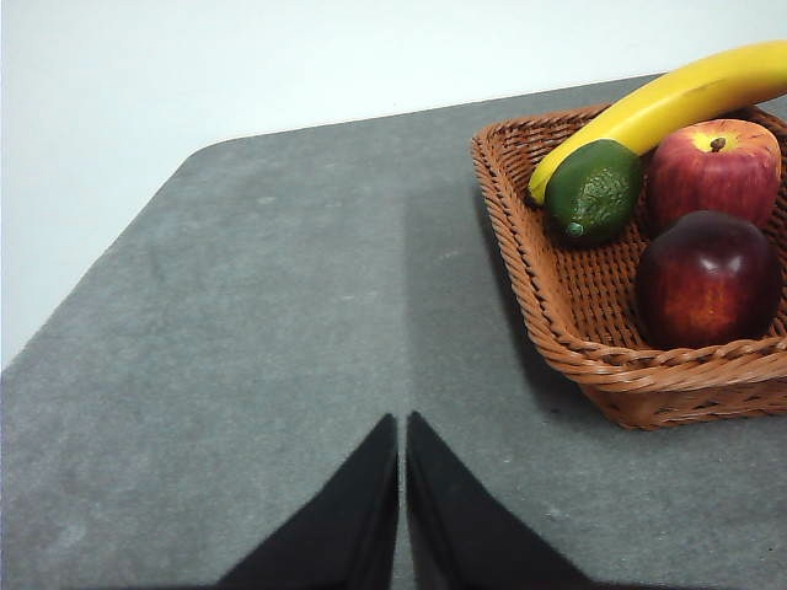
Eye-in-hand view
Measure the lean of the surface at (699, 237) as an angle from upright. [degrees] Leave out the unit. 70
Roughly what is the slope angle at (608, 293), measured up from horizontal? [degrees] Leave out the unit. 2
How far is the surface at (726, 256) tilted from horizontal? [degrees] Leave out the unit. 35
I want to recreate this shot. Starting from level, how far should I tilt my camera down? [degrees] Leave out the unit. 34
